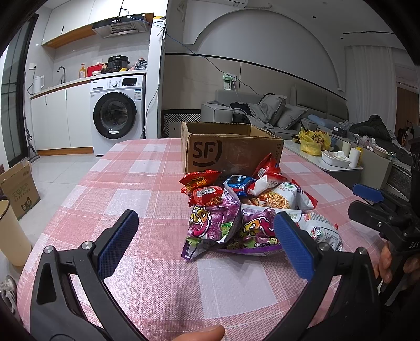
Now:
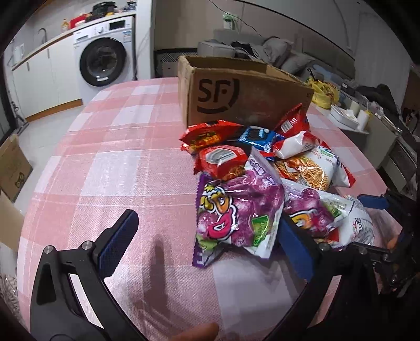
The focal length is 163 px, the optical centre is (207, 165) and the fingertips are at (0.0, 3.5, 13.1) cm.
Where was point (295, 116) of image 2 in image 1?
[267, 164]
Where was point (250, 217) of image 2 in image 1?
[219, 222]
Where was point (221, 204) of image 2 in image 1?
[203, 217]
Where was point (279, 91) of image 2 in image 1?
[252, 147]
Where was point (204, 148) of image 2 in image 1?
[196, 188]
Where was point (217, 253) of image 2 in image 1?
[200, 251]
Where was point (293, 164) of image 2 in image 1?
[262, 197]
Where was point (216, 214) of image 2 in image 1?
[200, 224]
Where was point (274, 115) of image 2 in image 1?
[252, 165]
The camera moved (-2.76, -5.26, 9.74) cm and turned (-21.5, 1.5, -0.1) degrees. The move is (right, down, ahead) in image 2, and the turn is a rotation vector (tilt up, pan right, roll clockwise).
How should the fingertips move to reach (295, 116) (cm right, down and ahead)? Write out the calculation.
In image 1: (267, 164)
Lens distortion: too large to triangulate
Estimated depth: about 27.0 cm
Right of the camera: about 16.9 cm
Down from the camera: about -9.3 cm
From the fingertips = (right, down, depth) - fingertips = (16.9, -9.3, 27.0) - (0.0, 3.5, 13.1) = (16.9, -12.8, 13.9) cm
Between the fingers? no
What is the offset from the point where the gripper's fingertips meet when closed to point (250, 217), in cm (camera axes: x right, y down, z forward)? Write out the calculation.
In image 1: (219, 222)
Lens distortion: small
With the camera's turn undone = (219, 222) rotated by (21.5, -1.5, 0.1) degrees = (214, 159)
Parallax in y = 159 - 217 = -58 px
Pixels from centre = 159 - 165 = -6 px
Depth = (focal length * move down - pixels from centre * move ahead) / parallax = (163 * (-5.26) - (-6) * 9.74) / (-58) = (-857.38 - (-58.44)) / (-58) = -798.94 / (-58) = 13.8 cm
Right of the camera: about 3.8 cm
Down from the camera: about 4.7 cm
From the fingertips = (right, down, depth) - fingertips = (3.8, 4.7, 13.8) - (0.0, 3.5, 13.1) = (3.8, 1.2, 0.7) cm
Between the fingers? maybe
